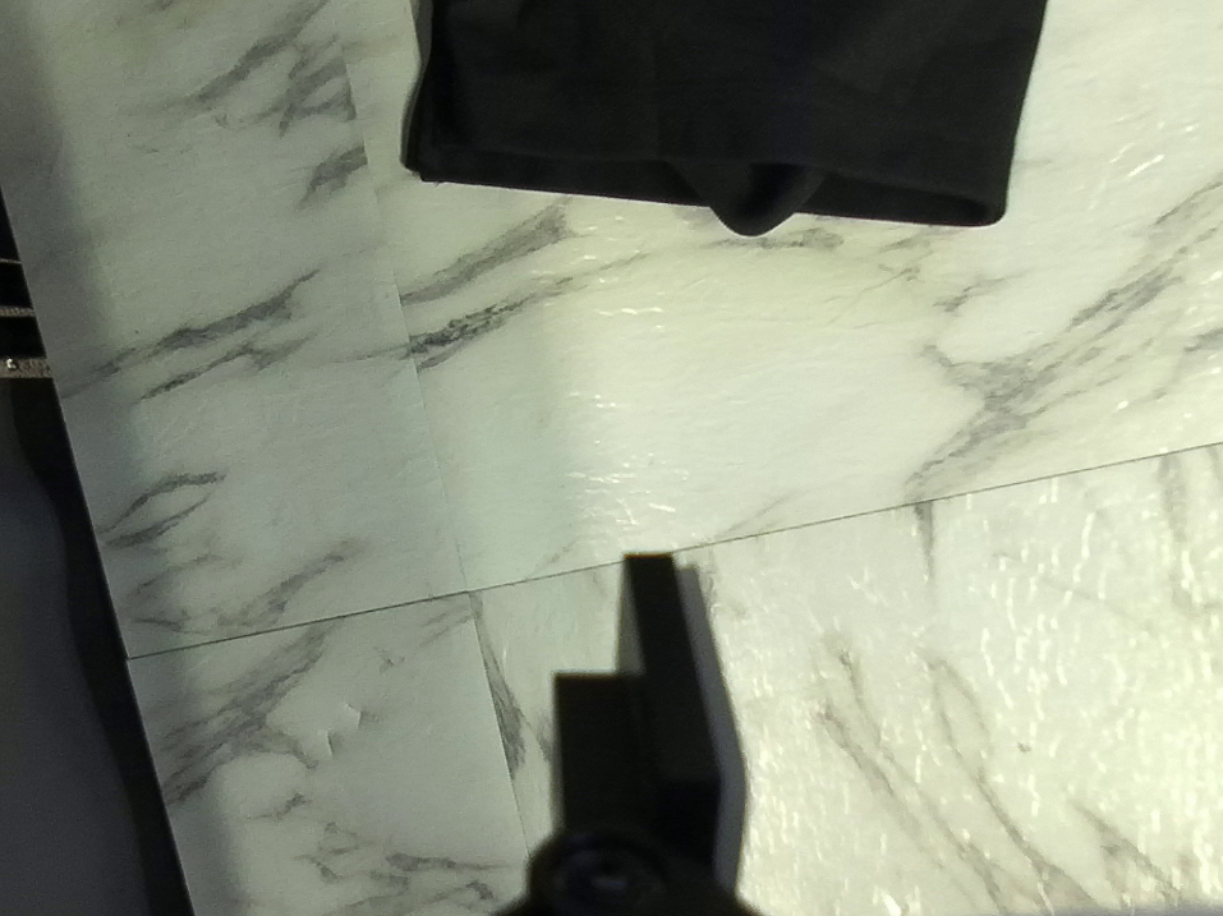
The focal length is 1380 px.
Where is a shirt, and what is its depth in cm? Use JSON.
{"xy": [731, 51], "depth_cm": 47.1}
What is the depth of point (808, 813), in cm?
54.0
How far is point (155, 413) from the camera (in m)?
0.570
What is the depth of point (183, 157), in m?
0.548
